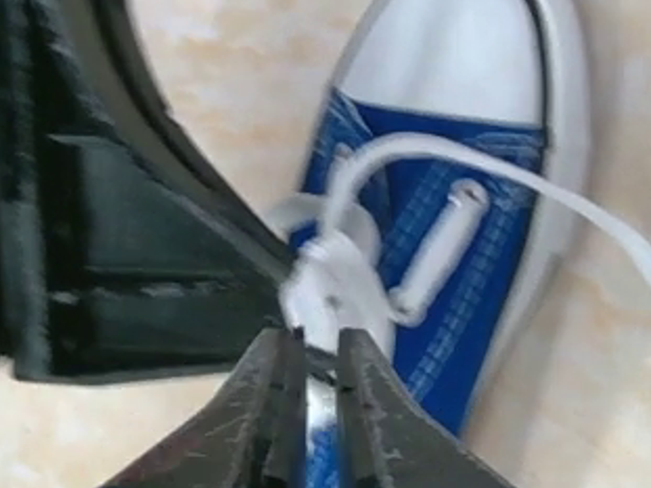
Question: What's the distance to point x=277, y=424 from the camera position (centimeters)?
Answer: 10.2 cm

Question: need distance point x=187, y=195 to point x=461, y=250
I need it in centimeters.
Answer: 7.4 cm

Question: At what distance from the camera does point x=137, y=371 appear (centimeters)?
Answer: 23.3 cm

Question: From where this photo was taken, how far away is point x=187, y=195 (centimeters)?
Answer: 22.1 cm

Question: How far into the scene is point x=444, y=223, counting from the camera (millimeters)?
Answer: 241 mm

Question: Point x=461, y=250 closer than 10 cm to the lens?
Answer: No

